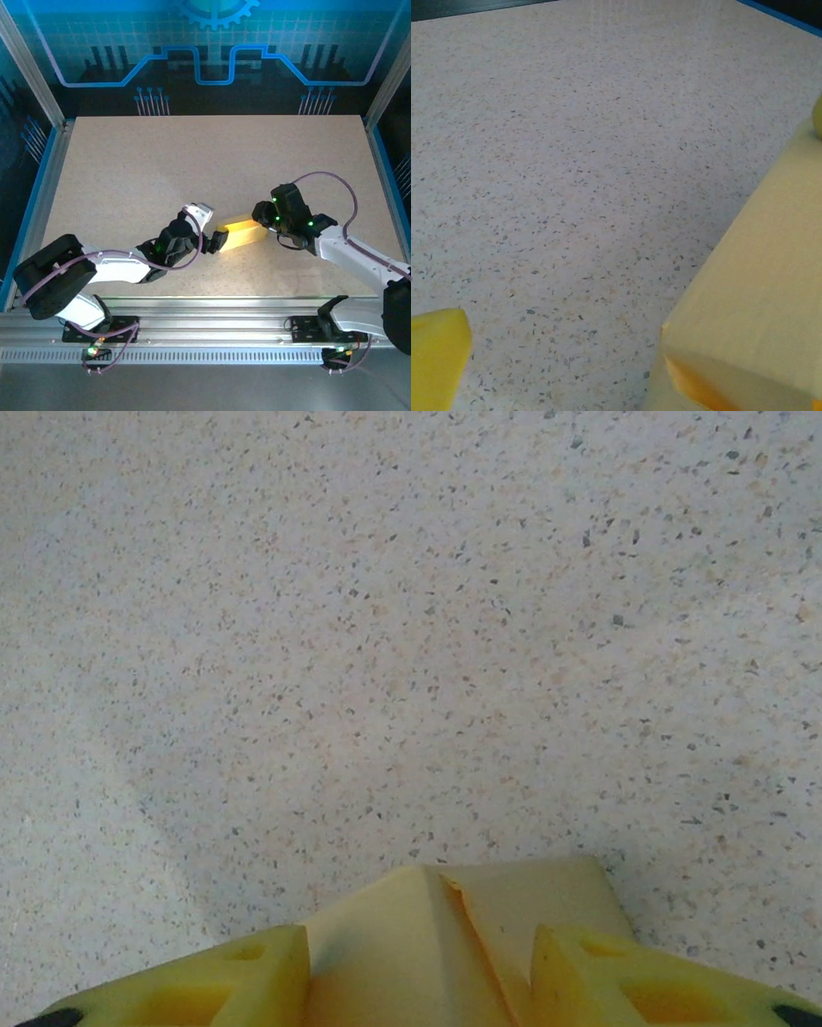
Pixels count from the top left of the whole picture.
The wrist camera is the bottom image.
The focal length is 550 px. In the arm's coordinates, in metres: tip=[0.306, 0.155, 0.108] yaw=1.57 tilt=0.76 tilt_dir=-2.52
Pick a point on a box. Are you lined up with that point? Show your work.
Box: at (523, 892)
Where the gripper would land, going straight down: (421, 952)
Error right in the picture ~ 0.005 m
Error up in the picture ~ 0.006 m
Picture right, in the arm's axes = (cos(yaw), sin(yaw)) = (cos(1.57), sin(1.57)) = (0.001, 1.000)
Picture up, in the arm's axes = (-sin(yaw), cos(yaw)) = (-1.000, 0.001)
Move = error right * picture right + error up * picture up = 0.005 * (0.001, 1.000) + 0.006 * (-1.000, 0.001) = (-0.006, 0.005) m
Target = tip + move = (0.306, 0.155) + (-0.006, 0.005) = (0.300, 0.160) m
Length of the move = sqrt((-0.006)**2 + 0.005**2) = 0.008 m
Lined up (within 0.02 m)? 0.008 < 0.02, so yes
